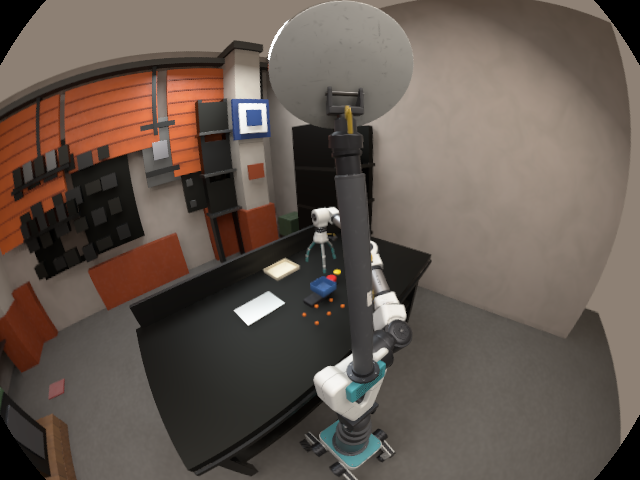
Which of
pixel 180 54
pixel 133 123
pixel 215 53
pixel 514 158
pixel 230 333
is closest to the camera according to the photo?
pixel 230 333

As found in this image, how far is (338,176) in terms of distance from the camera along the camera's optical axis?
351mm

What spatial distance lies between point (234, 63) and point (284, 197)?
8.247ft

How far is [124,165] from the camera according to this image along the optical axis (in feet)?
6.559

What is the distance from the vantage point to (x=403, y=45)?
233 mm

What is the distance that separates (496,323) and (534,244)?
3.240 ft

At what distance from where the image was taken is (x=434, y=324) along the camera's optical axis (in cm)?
201.3

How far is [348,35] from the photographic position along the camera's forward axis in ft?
0.709

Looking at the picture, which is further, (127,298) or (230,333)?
(127,298)

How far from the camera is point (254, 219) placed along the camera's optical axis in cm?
322.3

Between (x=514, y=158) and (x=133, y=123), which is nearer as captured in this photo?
(x=514, y=158)

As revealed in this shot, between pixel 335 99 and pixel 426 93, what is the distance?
2222 mm

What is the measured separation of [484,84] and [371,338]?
2.398 m

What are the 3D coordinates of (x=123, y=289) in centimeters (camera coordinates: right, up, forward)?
(-294.7, -74.2, 230.2)

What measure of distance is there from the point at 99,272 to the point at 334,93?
11.949 ft

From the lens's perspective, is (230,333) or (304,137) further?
(304,137)

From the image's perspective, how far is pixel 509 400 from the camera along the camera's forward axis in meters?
0.989

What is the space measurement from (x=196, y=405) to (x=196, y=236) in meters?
3.074

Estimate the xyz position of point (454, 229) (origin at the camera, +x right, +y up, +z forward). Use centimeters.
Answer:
(147.6, 11.5, 210.0)

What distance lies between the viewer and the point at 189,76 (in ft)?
7.045

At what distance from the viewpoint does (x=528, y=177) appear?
1.344 metres

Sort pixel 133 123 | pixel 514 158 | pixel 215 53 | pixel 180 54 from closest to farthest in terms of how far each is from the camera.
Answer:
pixel 514 158 < pixel 133 123 < pixel 180 54 < pixel 215 53

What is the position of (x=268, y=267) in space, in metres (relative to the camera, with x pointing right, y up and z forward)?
(-0.401, -0.214, 1.669)
